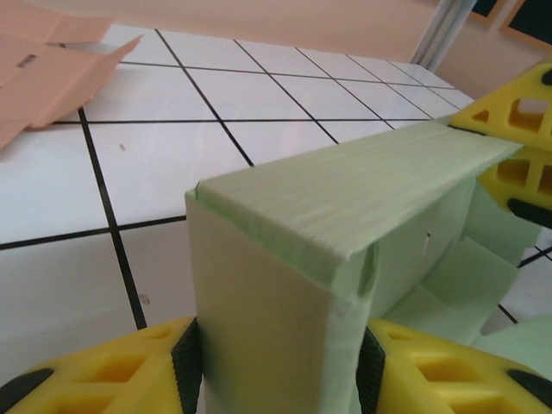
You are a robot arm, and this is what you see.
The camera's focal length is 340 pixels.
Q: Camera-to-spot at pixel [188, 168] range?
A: 0.224m
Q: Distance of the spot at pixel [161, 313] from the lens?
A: 0.146m
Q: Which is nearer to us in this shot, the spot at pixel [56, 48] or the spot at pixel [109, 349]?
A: The spot at pixel [109, 349]
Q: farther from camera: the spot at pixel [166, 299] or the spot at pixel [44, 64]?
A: The spot at pixel [44, 64]
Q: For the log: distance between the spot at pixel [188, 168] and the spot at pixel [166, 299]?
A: 0.099m
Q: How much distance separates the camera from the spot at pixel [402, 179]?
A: 0.077m
